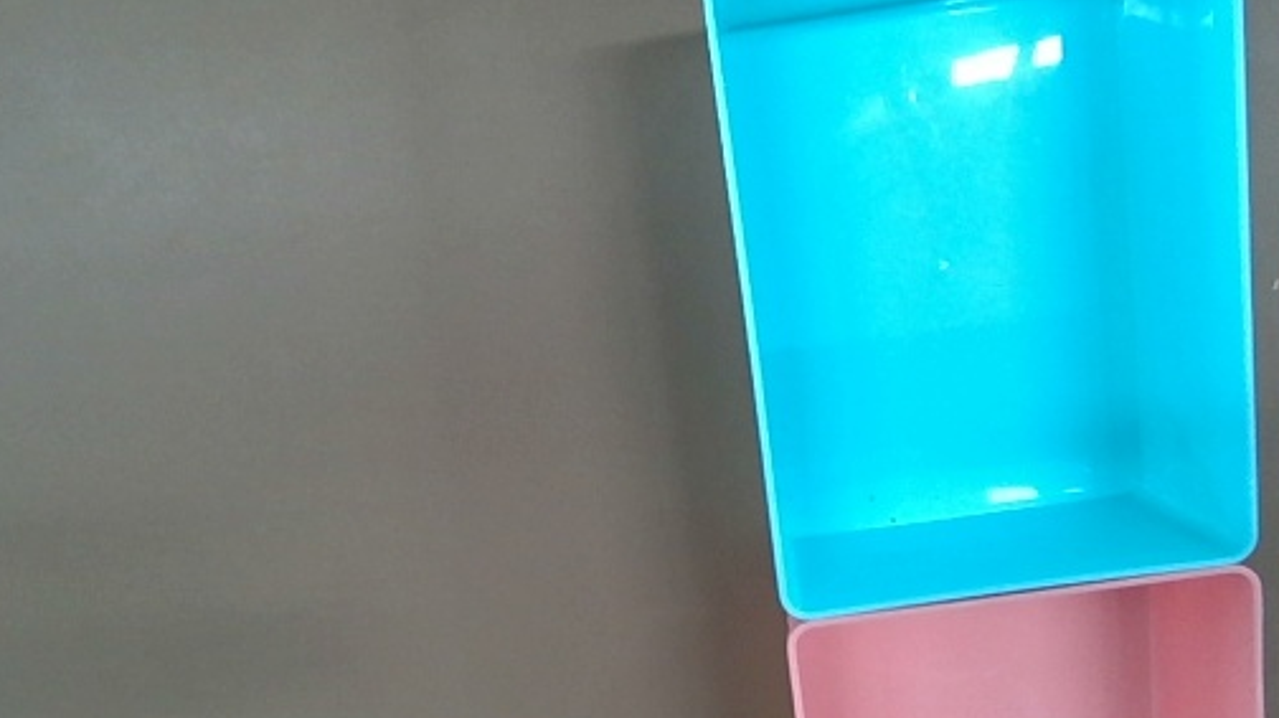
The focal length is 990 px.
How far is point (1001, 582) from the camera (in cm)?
48.0
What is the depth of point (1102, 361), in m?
0.558
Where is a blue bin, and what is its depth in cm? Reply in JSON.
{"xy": [983, 117], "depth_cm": 53.3}
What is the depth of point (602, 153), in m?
0.540
